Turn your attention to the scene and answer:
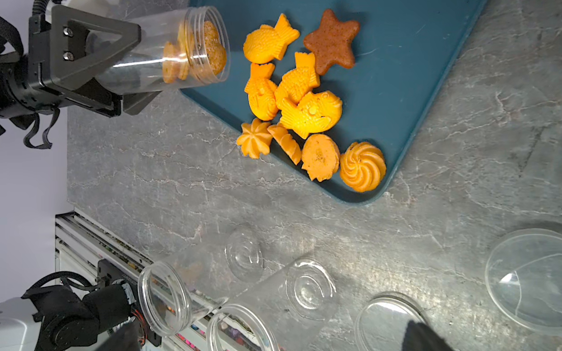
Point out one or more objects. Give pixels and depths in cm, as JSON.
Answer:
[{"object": "brown star", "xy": [331, 40], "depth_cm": 26.9}]

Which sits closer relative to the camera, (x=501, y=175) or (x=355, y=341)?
(x=501, y=175)

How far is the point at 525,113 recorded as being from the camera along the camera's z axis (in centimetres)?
21.8

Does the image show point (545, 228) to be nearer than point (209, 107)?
Yes

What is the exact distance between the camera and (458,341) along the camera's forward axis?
0.254m

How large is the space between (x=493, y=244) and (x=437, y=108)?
105 millimetres

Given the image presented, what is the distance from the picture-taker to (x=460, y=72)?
0.236 metres

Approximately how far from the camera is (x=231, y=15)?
0.354 m

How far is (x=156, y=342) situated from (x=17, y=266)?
41.0 centimetres

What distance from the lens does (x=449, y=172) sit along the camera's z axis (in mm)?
246

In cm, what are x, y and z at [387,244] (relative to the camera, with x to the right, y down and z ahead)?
(9.5, 5.7, 27.8)

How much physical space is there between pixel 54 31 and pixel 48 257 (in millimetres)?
638

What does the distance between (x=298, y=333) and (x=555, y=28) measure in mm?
321

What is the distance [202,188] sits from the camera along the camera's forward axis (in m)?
0.408

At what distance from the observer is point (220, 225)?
396 mm

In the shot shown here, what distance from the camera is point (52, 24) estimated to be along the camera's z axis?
0.233m

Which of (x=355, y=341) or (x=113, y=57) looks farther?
(x=355, y=341)

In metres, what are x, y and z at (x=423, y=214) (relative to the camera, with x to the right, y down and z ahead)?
(0.118, 0.030, 0.259)
